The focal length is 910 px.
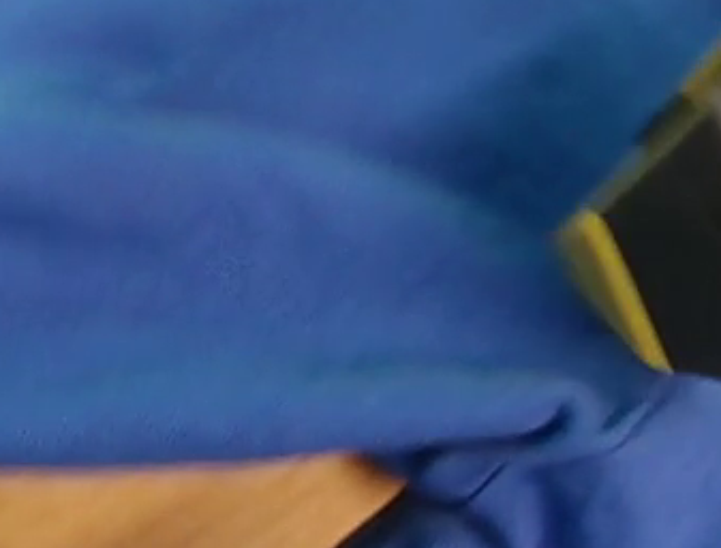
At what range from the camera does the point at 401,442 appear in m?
0.187

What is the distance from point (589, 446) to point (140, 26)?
6.36 inches

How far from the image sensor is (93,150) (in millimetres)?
201

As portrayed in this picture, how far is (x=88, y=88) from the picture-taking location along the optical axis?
0.226 meters

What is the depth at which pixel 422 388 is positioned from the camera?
0.188m

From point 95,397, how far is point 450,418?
7.5cm

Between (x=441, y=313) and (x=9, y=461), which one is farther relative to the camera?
(x=441, y=313)

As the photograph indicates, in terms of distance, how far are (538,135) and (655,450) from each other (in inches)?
4.11

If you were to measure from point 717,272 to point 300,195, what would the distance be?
0.104m

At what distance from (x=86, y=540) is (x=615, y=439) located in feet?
0.394

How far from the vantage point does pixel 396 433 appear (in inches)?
7.33

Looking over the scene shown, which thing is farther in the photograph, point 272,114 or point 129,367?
point 272,114

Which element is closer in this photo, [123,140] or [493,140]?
[123,140]

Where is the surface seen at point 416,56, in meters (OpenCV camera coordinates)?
(0.017, -0.064, 0.260)

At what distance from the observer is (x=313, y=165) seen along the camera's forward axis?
8.73 inches

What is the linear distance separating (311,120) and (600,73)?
101 mm

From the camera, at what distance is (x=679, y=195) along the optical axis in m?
0.152

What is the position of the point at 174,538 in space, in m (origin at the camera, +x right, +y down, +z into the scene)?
(-0.041, 0.059, 0.193)

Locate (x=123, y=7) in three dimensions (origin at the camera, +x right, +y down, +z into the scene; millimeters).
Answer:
(-66, -75, 239)

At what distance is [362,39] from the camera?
25.6cm

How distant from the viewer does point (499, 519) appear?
0.629ft

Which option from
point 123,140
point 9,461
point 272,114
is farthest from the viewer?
point 272,114

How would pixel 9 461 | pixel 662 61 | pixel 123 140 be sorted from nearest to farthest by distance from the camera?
pixel 9 461
pixel 123 140
pixel 662 61
